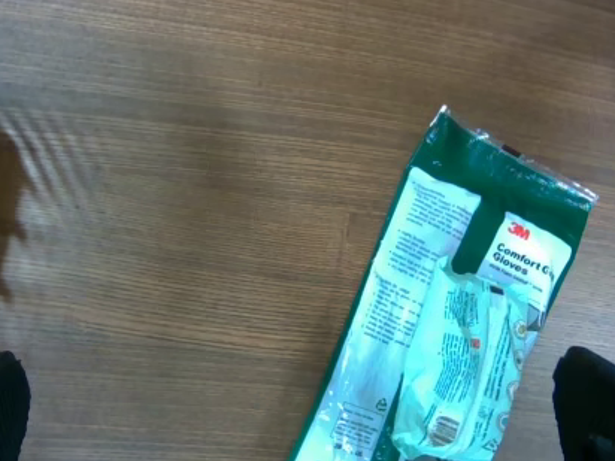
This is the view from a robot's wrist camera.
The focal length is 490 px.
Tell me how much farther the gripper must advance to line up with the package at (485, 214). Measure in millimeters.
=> 220 mm
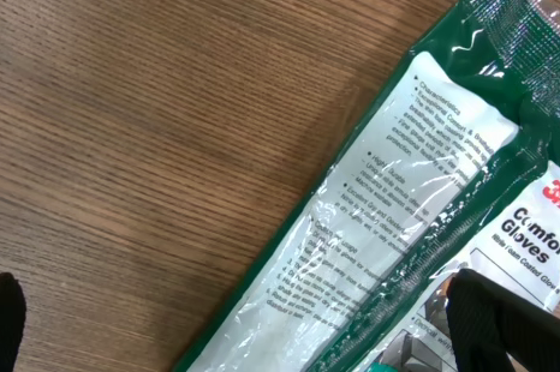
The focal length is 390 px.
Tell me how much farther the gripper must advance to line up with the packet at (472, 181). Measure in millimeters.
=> 64 mm
